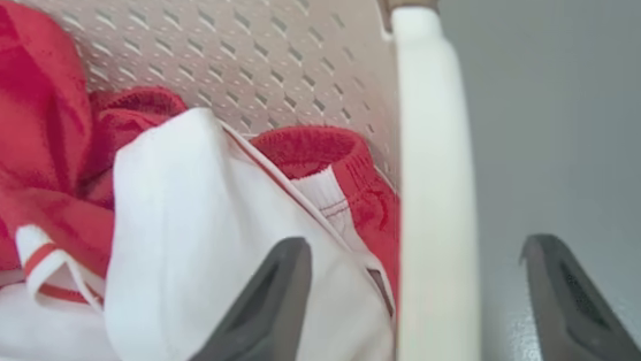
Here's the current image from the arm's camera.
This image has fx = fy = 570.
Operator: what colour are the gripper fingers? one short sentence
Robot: The gripper fingers are dark grey.
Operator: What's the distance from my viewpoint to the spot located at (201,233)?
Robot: 16.8cm
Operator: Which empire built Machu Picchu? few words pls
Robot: The Inca Empire
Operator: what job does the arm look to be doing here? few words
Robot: Handling laundry in a basket
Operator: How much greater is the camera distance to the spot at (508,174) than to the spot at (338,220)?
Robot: 3.2cm
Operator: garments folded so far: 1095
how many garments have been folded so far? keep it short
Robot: 1095 garments
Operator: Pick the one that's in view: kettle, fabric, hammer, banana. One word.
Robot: Fabric
